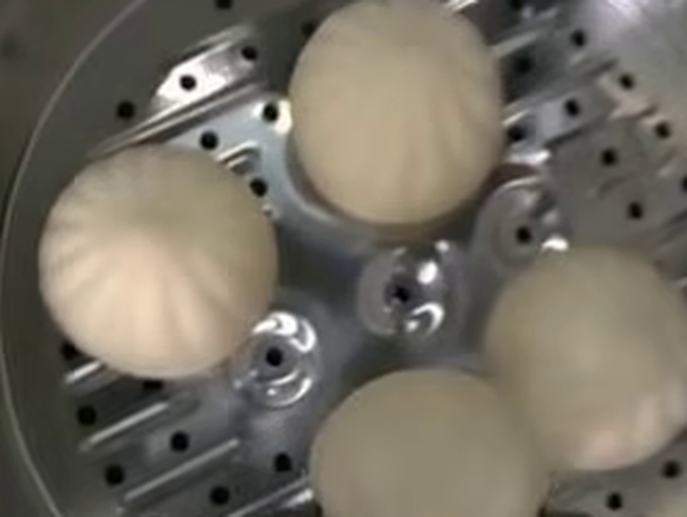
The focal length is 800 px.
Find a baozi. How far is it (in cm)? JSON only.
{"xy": [592, 357], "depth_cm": 25.0}
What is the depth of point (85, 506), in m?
0.270
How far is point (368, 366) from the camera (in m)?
0.286
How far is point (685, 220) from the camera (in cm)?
29.6
